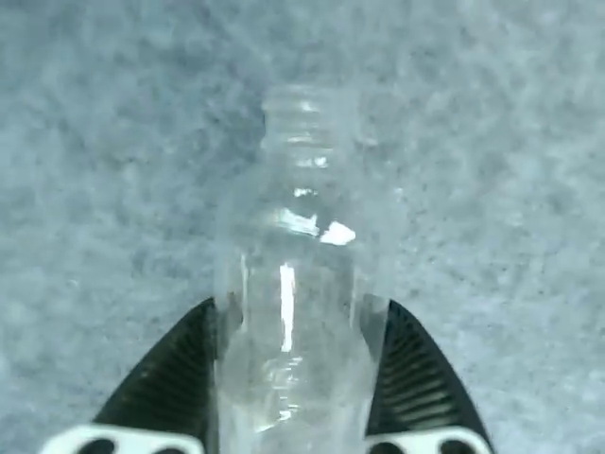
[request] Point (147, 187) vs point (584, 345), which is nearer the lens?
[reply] Point (147, 187) is the nearer one.
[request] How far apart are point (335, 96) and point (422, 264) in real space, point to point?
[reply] About 53 mm apart.
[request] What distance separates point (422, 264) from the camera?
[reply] The camera is 123 mm from point (422, 264).
